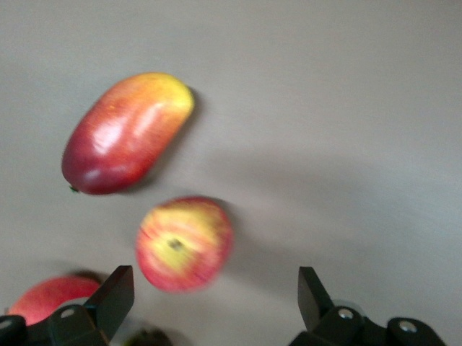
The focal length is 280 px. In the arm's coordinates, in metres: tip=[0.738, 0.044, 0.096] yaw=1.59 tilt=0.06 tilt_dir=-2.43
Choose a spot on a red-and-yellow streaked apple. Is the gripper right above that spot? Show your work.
Red-and-yellow streaked apple: at (183, 244)
Going straight down, the gripper lands at: (221, 259)
Gap right in the image ≈ -0.026 m
Gap up in the image ≈ 0.012 m
Image right, in the arm's axes = (cos(yaw), sin(yaw)) = (cos(1.59), sin(1.59)) = (-0.019, 1.000)
Image up, in the arm's axes = (-sin(yaw), cos(yaw)) = (-1.000, -0.019)
Move = gap right × image right + gap up × image up = -0.026 × (-0.019, 1.000) + 0.012 × (-1.000, -0.019) = (-0.012, -0.026) m
New position = tip + move = (0.738, 0.044) + (-0.012, -0.026) = (0.726, 0.018) m
Distance to move = √((-0.012)² + (-0.026)²) = 0.029 m
Lined up (within 0.02 m)? 0.029 ≥ 0.02, so no
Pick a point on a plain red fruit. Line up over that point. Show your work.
Plain red fruit: at (50, 299)
Going straight down, the gripper lands at: (221, 259)
Gap right in the image ≈ -0.137 m
Gap up in the image ≈ -0.034 m
Image right, in the arm's axes = (cos(yaw), sin(yaw)) = (cos(1.59), sin(1.59)) = (-0.019, 1.000)
Image up, in the arm's axes = (-sin(yaw), cos(yaw)) = (-1.000, -0.019)
Move = gap right × image right + gap up × image up = -0.137 × (-0.019, 1.000) + (-0.034) × (-1.000, -0.019) = (0.037, -0.136) m
New position = tip + move = (0.738, 0.044) + (0.037, -0.136) = (0.775, -0.092) m
Distance to move = √(0.037² + (-0.136)²) = 0.141 m
Already lined up (within 0.02 m)? 0.141 ≥ 0.02, so no
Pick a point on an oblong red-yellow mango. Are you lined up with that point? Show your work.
Oblong red-yellow mango: at (127, 133)
Going straight down, the gripper lands at: (221, 259)
Gap right in the image ≈ -0.068 m
Gap up in the image ≈ 0.093 m
Image right, in the arm's axes = (cos(yaw), sin(yaw)) = (cos(1.59), sin(1.59)) = (-0.019, 1.000)
Image up, in the arm's axes = (-sin(yaw), cos(yaw)) = (-1.000, -0.019)
Move = gap right × image right + gap up × image up = -0.068 × (-0.019, 1.000) + 0.093 × (-1.000, -0.019) = (-0.092, -0.070) m
New position = tip + move = (0.738, 0.044) + (-0.092, -0.070) = (0.646, -0.026) m
Distance to move = √((-0.092)² + (-0.070)²) = 0.116 m
Lined up (within 0.02 m)? 0.116 ≥ 0.02, so no
